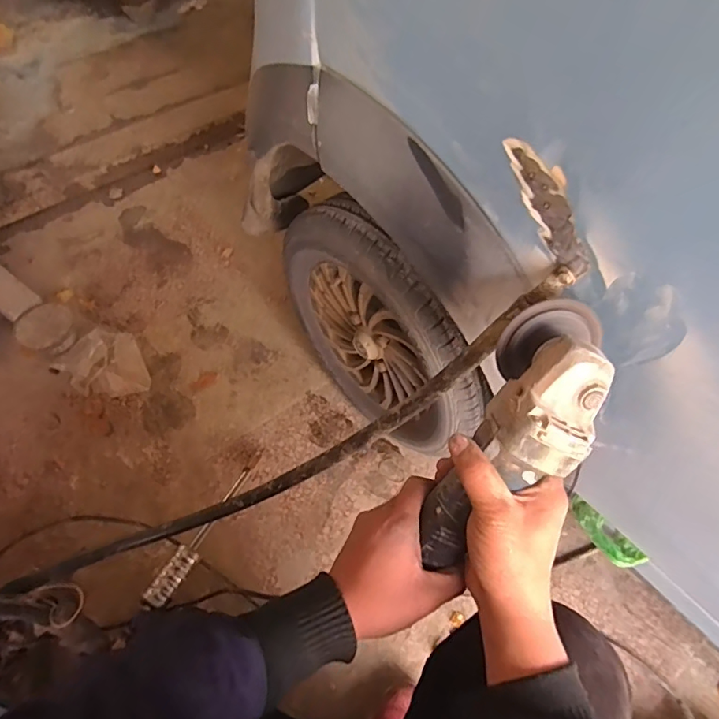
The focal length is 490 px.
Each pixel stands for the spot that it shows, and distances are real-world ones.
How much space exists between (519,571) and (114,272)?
1309mm

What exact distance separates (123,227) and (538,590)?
4.824 feet

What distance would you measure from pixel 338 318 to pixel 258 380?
0.298 metres

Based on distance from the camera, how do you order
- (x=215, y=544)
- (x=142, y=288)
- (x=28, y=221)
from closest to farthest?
(x=215, y=544) → (x=142, y=288) → (x=28, y=221)

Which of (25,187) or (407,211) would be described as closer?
(407,211)

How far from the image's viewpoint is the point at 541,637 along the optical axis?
1.145 ft

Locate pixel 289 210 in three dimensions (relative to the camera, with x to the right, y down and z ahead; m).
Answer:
(-0.135, -0.288, 0.948)

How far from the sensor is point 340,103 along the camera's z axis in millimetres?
502

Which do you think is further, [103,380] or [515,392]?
[103,380]

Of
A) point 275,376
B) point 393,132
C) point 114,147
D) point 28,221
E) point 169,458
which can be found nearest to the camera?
point 393,132

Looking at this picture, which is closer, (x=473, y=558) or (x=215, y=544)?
(x=473, y=558)

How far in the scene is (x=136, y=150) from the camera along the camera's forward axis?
5.310 ft

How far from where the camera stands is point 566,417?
36.4 centimetres

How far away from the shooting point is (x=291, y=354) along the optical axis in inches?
45.65

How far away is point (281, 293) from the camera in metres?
1.254

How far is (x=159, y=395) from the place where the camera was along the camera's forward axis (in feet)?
3.598

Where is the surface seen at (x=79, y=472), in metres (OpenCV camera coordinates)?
(-0.573, 0.231, 0.999)

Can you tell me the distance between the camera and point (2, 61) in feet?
6.680

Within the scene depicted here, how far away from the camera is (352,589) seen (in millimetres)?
402

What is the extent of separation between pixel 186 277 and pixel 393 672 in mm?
1031

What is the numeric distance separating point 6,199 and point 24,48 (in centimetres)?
112.6

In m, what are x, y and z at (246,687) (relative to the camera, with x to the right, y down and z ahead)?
(-0.082, 0.239, 0.356)

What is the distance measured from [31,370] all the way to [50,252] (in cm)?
41.2
